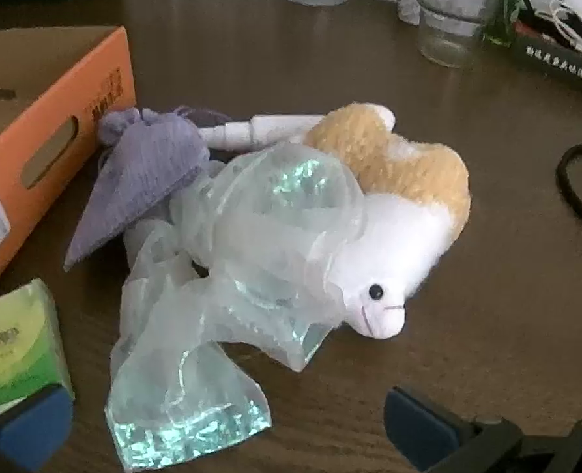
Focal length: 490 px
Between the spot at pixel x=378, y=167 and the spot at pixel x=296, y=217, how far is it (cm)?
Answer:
Around 7.6 cm.
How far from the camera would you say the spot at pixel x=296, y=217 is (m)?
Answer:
Roughly 0.192 m.
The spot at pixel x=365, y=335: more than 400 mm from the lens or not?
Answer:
no
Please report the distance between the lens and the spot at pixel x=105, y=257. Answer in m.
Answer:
Close to 0.267 m.
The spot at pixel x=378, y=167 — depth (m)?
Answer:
I'd estimate 0.247 m.
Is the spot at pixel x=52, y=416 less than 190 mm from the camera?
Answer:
yes
